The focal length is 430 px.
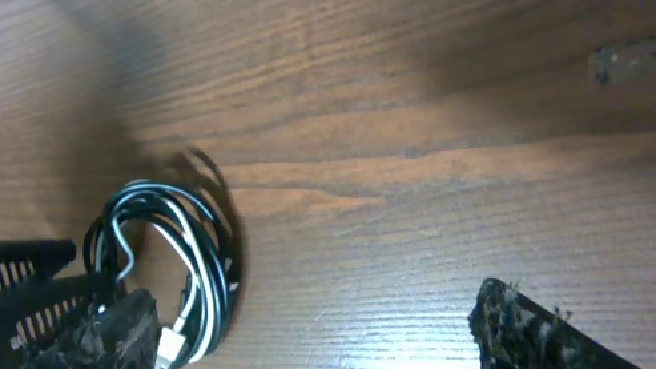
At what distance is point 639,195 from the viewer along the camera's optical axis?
0.587ft

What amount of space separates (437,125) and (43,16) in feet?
1.09

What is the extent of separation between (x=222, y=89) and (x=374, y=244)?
13.1cm

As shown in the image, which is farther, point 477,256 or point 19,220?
point 19,220

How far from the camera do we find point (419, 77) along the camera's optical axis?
215mm

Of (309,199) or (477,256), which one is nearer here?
(477,256)

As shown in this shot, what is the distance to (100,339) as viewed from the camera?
0.07 meters

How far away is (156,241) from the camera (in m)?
0.28

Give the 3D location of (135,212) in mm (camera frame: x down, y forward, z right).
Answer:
(17, 254, -116)

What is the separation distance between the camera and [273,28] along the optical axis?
249mm

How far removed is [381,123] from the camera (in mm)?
222

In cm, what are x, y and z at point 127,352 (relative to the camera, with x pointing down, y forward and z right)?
(3.3, 8.2, -3.9)

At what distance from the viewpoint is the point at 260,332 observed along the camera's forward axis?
24.7 centimetres

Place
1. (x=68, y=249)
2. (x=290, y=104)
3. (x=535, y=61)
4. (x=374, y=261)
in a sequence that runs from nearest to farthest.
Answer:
(x=535, y=61)
(x=374, y=261)
(x=290, y=104)
(x=68, y=249)

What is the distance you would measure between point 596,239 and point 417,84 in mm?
103

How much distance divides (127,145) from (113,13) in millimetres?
100

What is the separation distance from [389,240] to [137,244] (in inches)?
6.83

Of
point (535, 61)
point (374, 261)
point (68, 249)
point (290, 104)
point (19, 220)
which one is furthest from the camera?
point (19, 220)

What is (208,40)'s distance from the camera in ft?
0.88

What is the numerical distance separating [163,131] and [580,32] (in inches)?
9.39

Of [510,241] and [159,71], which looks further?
[159,71]

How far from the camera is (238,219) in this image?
25.5 centimetres

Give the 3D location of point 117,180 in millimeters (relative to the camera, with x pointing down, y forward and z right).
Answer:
(-3, 296, -148)
